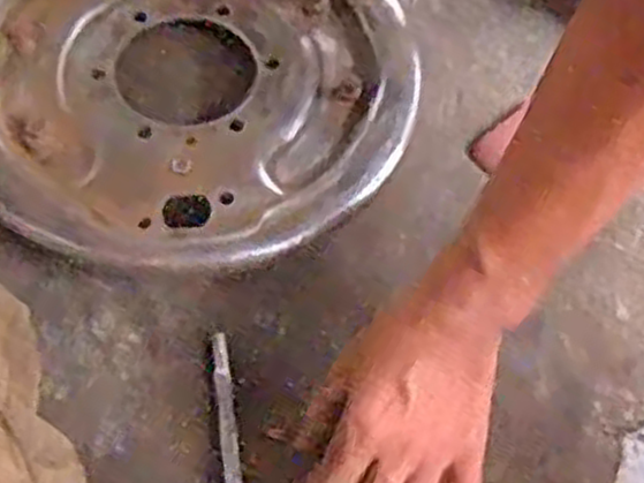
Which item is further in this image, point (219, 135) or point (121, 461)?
point (219, 135)

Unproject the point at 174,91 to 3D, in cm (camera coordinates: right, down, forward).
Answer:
(-9.7, -9.8, 58.1)

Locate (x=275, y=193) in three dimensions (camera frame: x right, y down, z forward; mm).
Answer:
(-28, -29, 533)

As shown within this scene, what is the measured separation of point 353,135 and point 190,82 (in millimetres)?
116

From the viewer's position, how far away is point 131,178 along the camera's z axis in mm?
538

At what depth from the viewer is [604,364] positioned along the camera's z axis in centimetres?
54.4

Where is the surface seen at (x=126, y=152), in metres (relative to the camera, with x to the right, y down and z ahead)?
(-0.122, -0.055, 0.551)

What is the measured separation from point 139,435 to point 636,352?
303 mm

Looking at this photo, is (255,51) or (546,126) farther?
(255,51)

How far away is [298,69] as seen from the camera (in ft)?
1.966

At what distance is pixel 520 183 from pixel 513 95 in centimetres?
25.0

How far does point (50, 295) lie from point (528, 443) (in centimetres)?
29.8

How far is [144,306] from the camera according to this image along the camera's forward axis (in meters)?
0.541

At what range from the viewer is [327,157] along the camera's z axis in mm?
552

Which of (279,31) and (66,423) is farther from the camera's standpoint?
(279,31)

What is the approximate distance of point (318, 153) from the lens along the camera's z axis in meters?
0.554

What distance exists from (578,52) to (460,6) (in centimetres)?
31.4

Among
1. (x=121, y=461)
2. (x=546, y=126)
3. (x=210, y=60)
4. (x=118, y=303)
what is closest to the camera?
(x=546, y=126)

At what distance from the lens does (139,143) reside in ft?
1.823

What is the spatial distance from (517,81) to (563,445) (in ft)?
0.835

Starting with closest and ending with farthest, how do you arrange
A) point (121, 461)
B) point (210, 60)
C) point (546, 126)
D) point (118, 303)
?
point (546, 126)
point (121, 461)
point (118, 303)
point (210, 60)

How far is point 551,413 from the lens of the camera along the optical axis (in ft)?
1.724

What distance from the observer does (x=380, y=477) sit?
0.429 m
